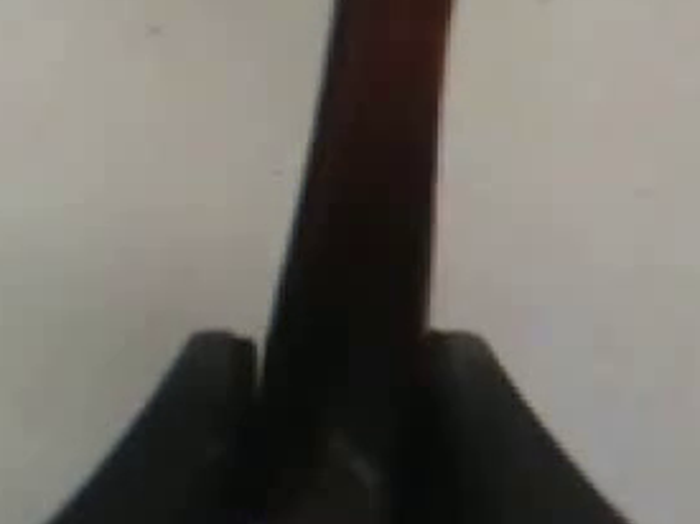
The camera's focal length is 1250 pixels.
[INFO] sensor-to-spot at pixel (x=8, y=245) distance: 274 millimeters
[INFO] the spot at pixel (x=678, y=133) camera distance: 253 millimeters
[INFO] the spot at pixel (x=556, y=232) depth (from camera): 275 millimeters
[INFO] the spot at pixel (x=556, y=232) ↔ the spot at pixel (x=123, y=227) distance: 94 millimeters
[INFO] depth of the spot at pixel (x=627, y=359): 311 millimeters
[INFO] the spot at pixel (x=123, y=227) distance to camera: 271 millimeters
